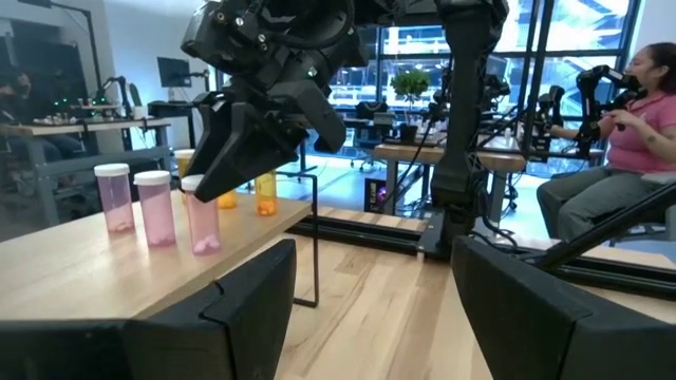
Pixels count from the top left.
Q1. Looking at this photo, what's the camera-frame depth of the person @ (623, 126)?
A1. Approximately 1643 mm.

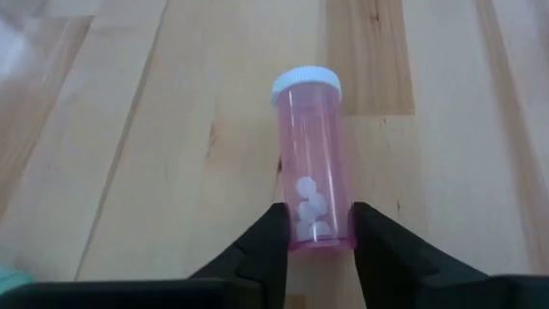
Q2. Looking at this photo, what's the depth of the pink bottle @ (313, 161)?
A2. Approximately 107 mm.

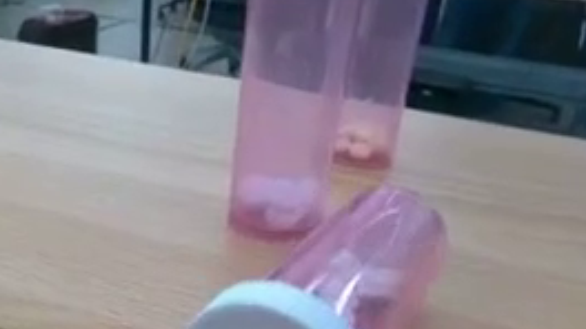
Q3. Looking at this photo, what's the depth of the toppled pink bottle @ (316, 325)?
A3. Approximately 89 mm.

